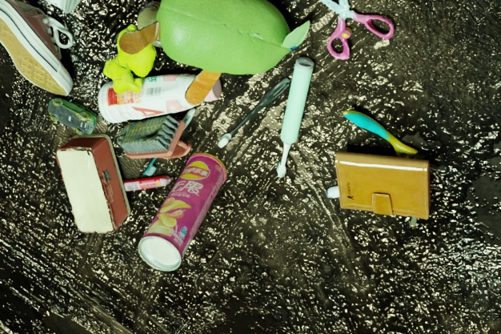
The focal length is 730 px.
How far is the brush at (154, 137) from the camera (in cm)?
120.5
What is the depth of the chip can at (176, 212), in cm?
116.5
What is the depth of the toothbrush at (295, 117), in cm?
110.6
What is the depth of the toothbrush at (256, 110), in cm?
113.5
